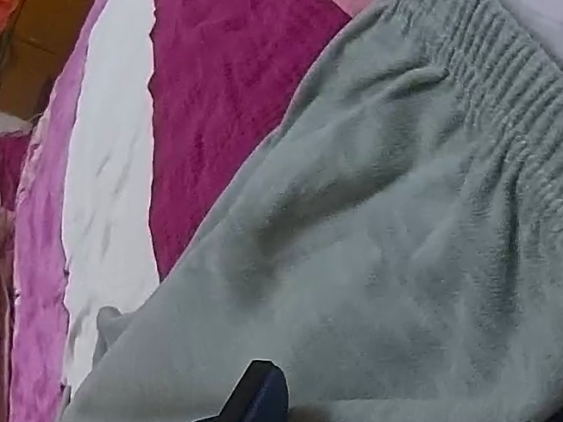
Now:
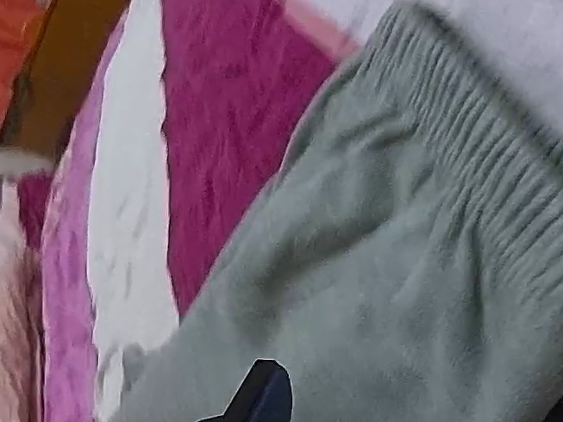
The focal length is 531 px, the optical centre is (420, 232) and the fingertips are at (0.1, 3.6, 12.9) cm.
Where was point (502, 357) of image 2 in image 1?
[545, 317]
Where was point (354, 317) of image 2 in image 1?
[365, 274]
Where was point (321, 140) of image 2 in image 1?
[332, 90]
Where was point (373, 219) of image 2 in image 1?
[391, 171]
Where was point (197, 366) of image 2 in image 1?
[181, 326]
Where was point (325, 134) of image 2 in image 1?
[338, 83]
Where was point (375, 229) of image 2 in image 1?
[392, 182]
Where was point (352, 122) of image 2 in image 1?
[370, 70]
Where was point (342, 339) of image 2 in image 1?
[351, 298]
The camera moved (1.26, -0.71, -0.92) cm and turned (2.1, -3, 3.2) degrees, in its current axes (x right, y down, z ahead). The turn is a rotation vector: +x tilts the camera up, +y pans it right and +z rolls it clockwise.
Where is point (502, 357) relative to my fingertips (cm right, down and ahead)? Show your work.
Same point in image 1: (545, 317)
Lens distortion: small
Corrected for the turn = (545, 317) rotated by (-2.1, 3, -3.2) degrees = (581, 330)
Parallax in x = 581 − 502 = 79 px
Pixels from centre = 581 − 420 = 161 px
Depth = (focal length × move right − pixels from centre × move ahead) ÷ parallax = (531 × 1.26 − 161 × (-0.92)) ÷ 79 = (669.06 − (-148.12)) ÷ 79 = 817.18 ÷ 79 = 10.3 cm
Right of the camera = (x − centre x) × depth ÷ focal length = (502 − 420) × 10.3 ÷ 531 = 1.6 cm
Down from the camera = (y − centre y) × depth ÷ focal length = (357 − 232) × 10.3 ÷ 531 = 2.4 cm
Offset = (right, down, depth) − fingertips = (1.6, 2.4, 10.3) − (0.1, 3.6, 12.9) = (1.5, -1.2, -2.6) cm
Between the fingers? maybe
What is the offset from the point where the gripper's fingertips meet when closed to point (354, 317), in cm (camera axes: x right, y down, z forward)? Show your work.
Same point in image 1: (365, 274)
Lens distortion: small
Corrected for the turn = (365, 274) rotated by (-2.1, 3, -3.2) degrees = (396, 296)
Parallax in x = 396 − 354 = 42 px
Pixels from centre = 396 − 420 = -24 px
Depth = (focal length × move right − pixels from centre × move ahead) ÷ parallax = (531 × 1.26 − (-24) × (-0.92)) ÷ 42 = (669.06 − 22.08) ÷ 42 = 646.98 ÷ 42 = 15.4 cm
Right of the camera = (x − centre x) × depth ÷ focal length = (354 − 420) × 15.4 ÷ 531 = -1.9 cm
Down from the camera = (y − centre y) × depth ÷ focal length = (317 − 232) × 15.4 ÷ 531 = 2.5 cm
Offset = (right, down, depth) − fingertips = (-1.9, 2.5, 15.4) − (0.1, 3.6, 12.9) = (-2.0, -1.1, 2.5) cm
Between the fingers? no
